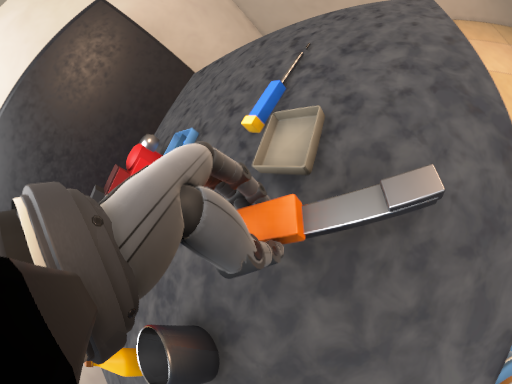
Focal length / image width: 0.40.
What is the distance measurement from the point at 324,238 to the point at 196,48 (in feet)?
6.62

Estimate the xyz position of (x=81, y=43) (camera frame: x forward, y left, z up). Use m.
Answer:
(0.644, 1.008, 0.858)

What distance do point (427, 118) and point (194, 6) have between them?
2.30 meters

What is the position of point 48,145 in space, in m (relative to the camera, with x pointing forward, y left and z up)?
(0.651, 1.076, 0.241)

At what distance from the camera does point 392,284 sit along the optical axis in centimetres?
16.9

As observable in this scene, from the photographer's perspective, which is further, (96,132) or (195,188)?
(96,132)

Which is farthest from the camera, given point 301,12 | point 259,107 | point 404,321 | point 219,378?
point 301,12

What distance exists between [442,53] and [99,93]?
141.4cm

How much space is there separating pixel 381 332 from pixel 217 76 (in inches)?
35.86

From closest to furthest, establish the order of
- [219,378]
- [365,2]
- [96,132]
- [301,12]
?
[219,378], [96,132], [365,2], [301,12]

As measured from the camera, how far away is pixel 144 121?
3.519ft

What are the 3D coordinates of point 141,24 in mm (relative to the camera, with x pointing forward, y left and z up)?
(1099, 945, 1382)

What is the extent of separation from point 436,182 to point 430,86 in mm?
240

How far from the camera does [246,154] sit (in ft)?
1.31

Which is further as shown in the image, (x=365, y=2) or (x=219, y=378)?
(x=365, y=2)

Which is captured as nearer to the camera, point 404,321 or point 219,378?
point 404,321

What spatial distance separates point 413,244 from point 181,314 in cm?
39.2

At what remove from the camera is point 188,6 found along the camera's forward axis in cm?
135.4

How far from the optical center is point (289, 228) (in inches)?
6.05

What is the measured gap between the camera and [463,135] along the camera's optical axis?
0.16m

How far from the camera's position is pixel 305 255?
24.6cm

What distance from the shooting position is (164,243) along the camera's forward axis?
0.211 ft

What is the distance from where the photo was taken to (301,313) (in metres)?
0.21
